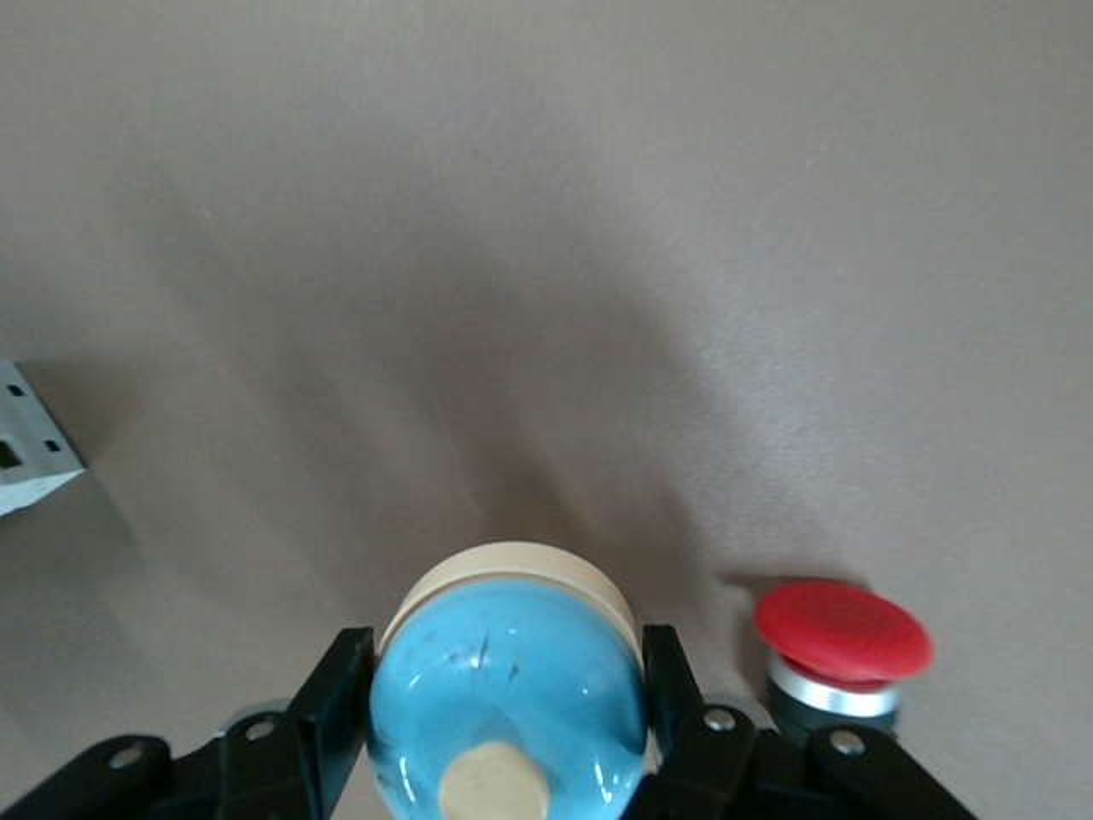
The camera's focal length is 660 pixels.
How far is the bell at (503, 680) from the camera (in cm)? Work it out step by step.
Real span ≈ 5.5 cm
Edges: (373, 680), (644, 680)
Apparent span = 644 − 373 = 271 px
Distance = focal length × real span / apparent span = 660 × 5.5 / 271 = 13.4 cm
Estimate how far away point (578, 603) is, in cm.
13.9
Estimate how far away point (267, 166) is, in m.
0.17
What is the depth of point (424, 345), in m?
0.17
